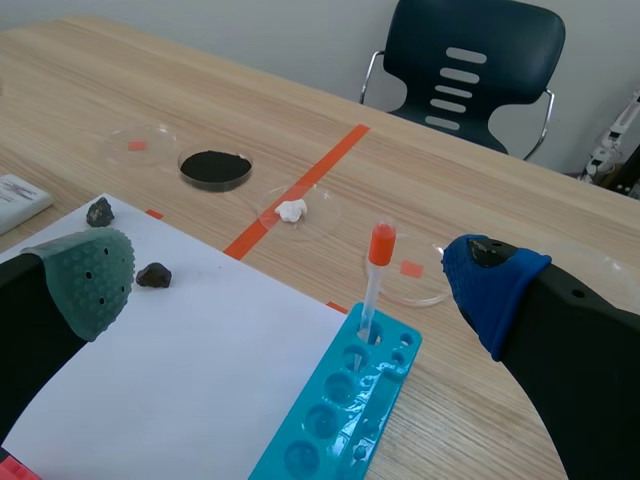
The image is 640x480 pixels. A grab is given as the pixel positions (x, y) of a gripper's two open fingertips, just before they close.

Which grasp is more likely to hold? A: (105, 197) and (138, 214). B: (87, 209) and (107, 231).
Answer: B

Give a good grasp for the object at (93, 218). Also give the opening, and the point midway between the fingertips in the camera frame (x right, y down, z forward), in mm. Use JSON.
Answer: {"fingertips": [[68, 232], [131, 205]], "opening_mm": 64, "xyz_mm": [-225, -19, 388]}

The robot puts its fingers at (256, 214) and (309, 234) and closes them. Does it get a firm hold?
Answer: No

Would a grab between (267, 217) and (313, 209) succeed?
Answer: Yes

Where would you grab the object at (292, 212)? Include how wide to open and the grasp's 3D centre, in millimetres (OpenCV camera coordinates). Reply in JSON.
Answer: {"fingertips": [[266, 212], [315, 216]], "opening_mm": 53, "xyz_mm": [-39, -25, 427]}

